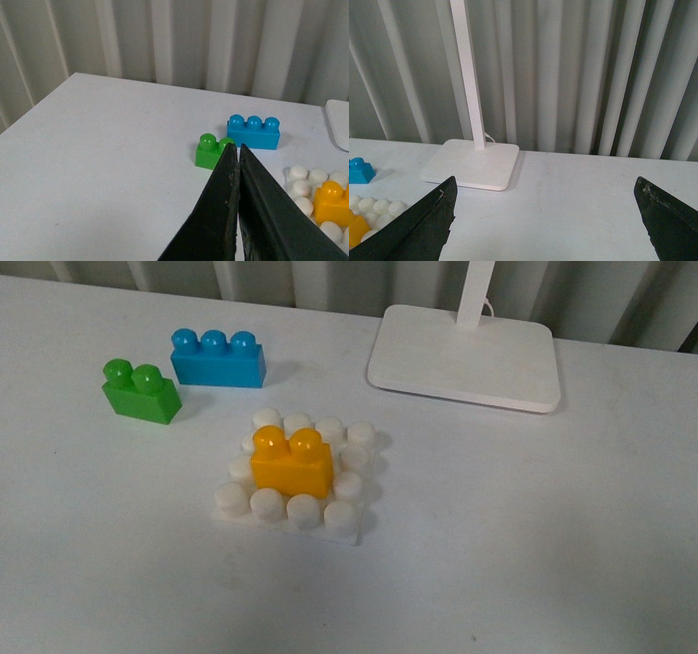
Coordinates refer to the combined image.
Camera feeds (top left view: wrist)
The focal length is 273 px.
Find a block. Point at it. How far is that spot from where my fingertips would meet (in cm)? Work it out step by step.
Where the fingertips would meet: pixel (234, 151), depth ≈ 10.2 cm
Block: pixel (341, 203), depth ≈ 35.5 cm
Forward = object depth − fingertip depth = 35.5 − 10.2 = 25.3 cm
Right of the fingertips ≈ 16.8 cm
Down from the fingertips ≈ 11.6 cm
Straight-line distance = √(forward² + right² + down²) = √(25.3² + 16.8² + 11.6²) = 32.5 cm
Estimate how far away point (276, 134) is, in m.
0.488
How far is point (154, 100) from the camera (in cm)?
63.6
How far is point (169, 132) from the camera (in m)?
0.536
